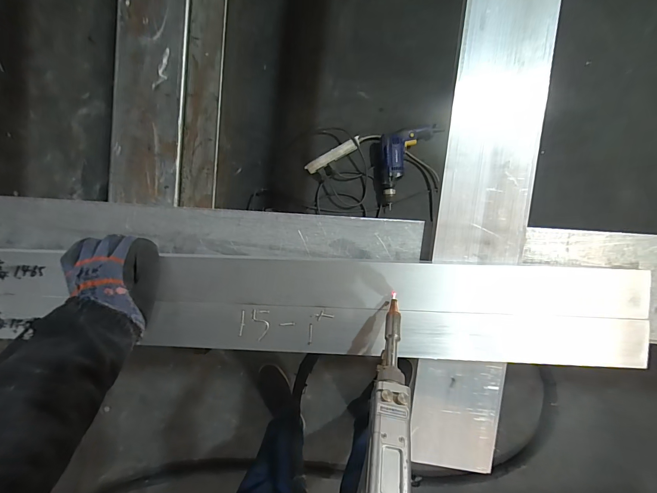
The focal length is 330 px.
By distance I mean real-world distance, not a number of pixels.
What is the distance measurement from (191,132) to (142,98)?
9.3 centimetres

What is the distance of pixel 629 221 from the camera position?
1.119m

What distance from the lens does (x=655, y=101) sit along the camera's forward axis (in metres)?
1.054

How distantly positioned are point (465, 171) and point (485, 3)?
0.705 feet

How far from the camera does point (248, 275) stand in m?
0.431

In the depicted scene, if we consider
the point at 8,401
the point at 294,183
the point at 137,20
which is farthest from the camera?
the point at 294,183

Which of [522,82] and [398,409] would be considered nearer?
[398,409]

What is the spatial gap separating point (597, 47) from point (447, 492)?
1.530 metres

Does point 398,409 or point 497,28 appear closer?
point 398,409

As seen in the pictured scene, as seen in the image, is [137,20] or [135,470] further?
[135,470]

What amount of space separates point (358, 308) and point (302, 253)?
12.2cm

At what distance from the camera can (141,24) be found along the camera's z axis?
522mm

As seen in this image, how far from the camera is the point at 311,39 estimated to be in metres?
1.059

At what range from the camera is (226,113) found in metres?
0.557

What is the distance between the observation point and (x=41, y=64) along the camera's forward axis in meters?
1.081

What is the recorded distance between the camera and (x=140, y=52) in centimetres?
52.6

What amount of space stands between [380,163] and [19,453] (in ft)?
3.285

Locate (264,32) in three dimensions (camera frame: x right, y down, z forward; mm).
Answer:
(-205, -679, 1047)

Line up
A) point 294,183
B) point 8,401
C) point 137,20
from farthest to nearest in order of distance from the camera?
point 294,183 → point 137,20 → point 8,401

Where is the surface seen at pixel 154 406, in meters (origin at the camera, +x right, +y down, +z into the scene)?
(-0.627, 0.576, 1.185)

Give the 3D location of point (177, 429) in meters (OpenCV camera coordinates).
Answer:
(-0.542, 0.654, 1.178)

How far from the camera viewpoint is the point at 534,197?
1.123m

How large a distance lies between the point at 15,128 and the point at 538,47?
1.486 metres
